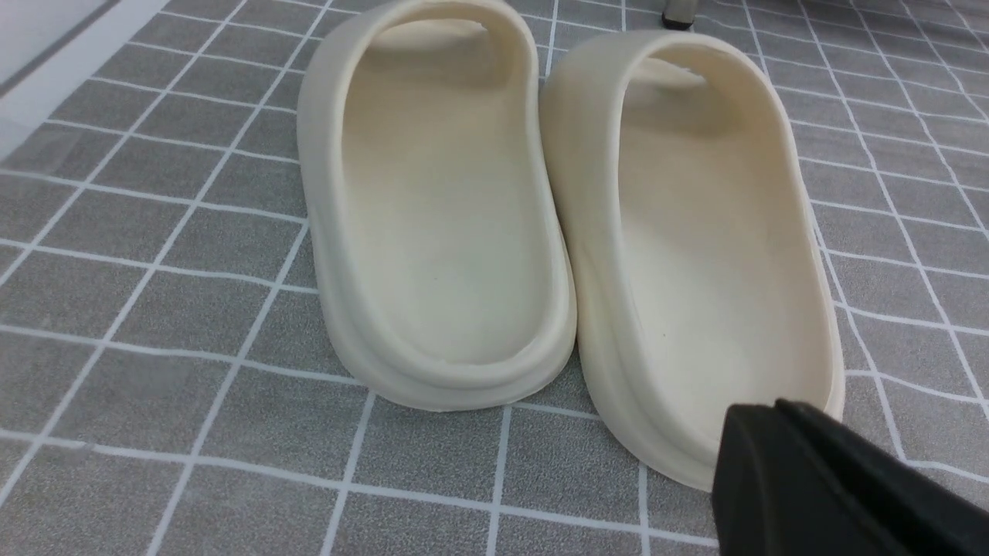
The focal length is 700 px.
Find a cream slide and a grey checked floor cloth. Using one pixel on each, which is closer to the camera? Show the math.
Cream slide: at (708, 329), depth ≈ 25.8 cm
Grey checked floor cloth: at (197, 439), depth ≈ 22.2 cm
Comparison: 22.2 < 25.8
Closer to the camera: grey checked floor cloth
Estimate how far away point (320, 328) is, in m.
0.259
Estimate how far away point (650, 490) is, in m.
0.229
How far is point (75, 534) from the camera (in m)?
0.197
